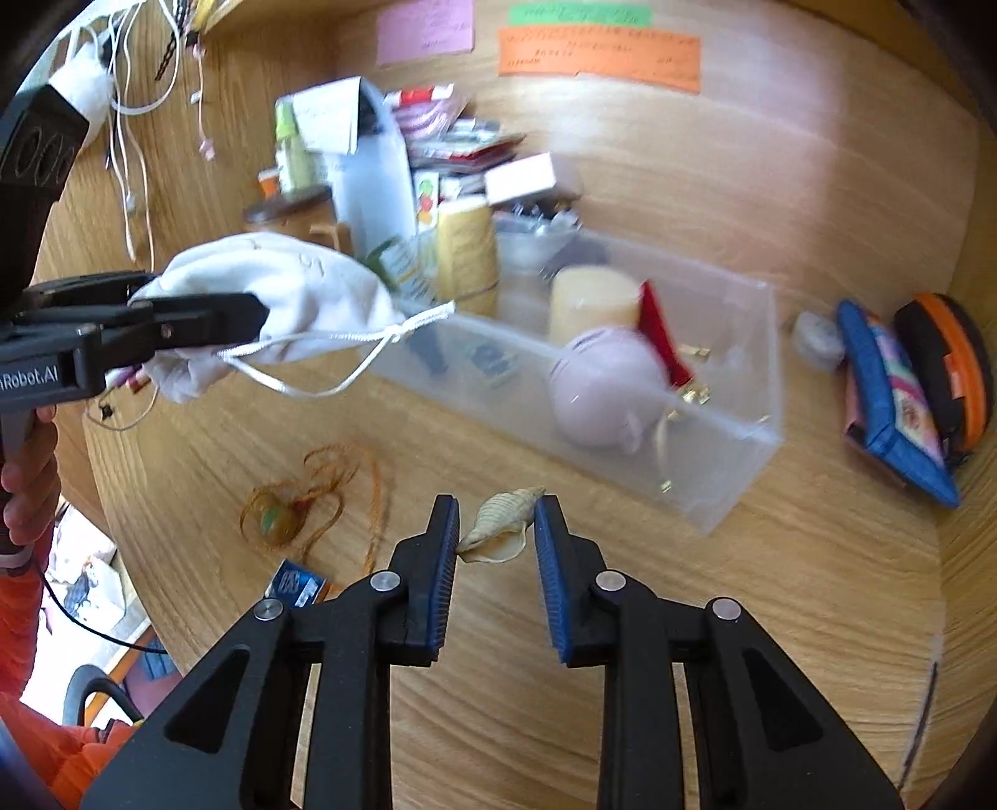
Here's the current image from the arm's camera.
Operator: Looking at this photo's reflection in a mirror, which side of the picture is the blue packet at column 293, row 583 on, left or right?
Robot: Right
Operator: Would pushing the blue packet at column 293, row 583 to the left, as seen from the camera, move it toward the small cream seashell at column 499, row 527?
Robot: No
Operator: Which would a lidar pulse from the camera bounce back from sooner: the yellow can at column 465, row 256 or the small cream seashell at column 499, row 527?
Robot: The small cream seashell
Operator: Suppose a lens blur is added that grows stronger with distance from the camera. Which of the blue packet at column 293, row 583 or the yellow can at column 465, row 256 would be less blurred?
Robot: The blue packet
